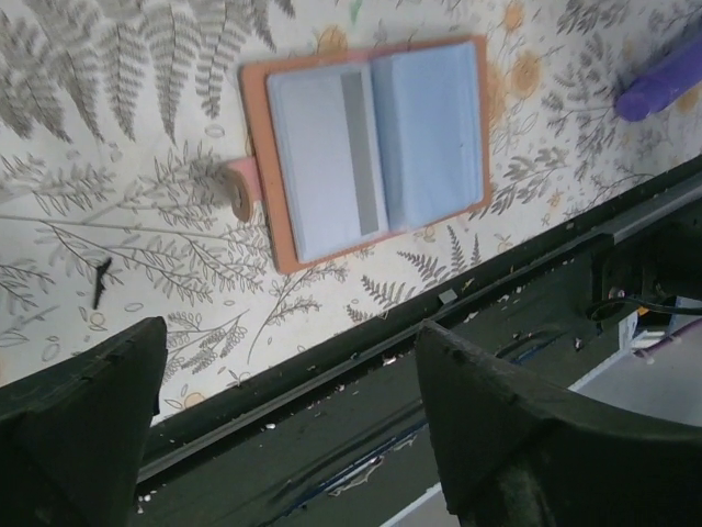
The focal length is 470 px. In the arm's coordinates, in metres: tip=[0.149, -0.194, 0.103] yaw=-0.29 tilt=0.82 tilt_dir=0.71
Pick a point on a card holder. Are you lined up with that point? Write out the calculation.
Card holder: at (375, 154)
Where the gripper would land, going straight down: (194, 272)
Gap right in the picture ≈ 0.101 m
Gap up in the picture ≈ 0.056 m
Picture right, in the arm's axes = (cos(yaw), sin(yaw)) = (cos(-0.29), sin(-0.29)) = (0.958, -0.286)
Picture up, in the arm's axes = (-sin(yaw), cos(yaw)) = (0.286, 0.958)
Move = gap right * picture right + gap up * picture up = 0.101 * (0.958, -0.286) + 0.056 * (0.286, 0.958) = (0.113, 0.025) m
Target = tip + move = (0.149, -0.194) + (0.113, 0.025) = (0.262, -0.169) m
Length of the move = sqrt(0.113^2 + 0.025^2) = 0.116 m
Lined up (within 0.02 m)? 0.116 >= 0.02, so no
